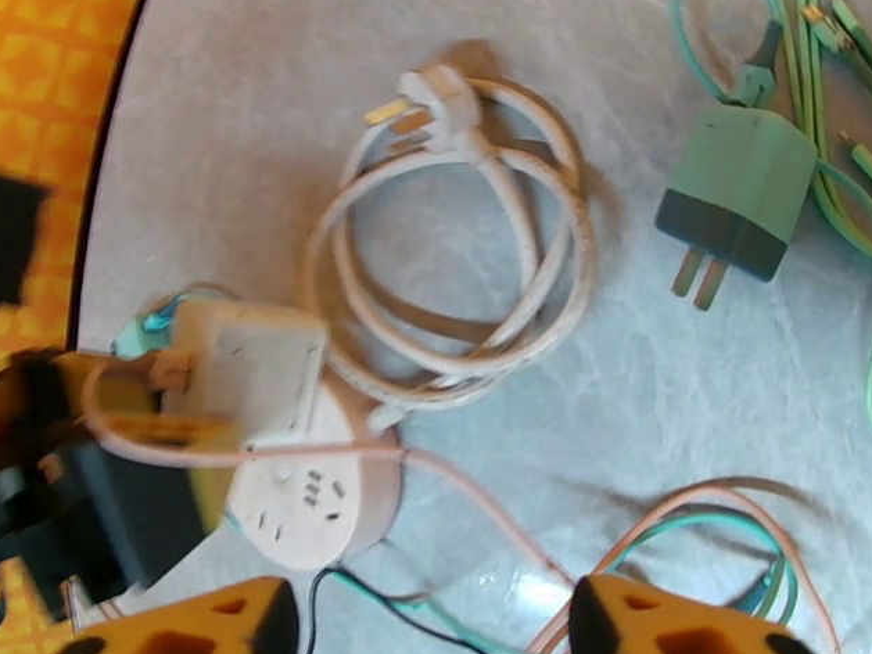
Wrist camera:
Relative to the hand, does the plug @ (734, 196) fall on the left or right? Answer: Right
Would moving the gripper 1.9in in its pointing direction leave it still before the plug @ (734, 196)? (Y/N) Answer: Y
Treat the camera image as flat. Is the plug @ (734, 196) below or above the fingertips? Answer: Above
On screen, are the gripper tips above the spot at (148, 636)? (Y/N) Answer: Y
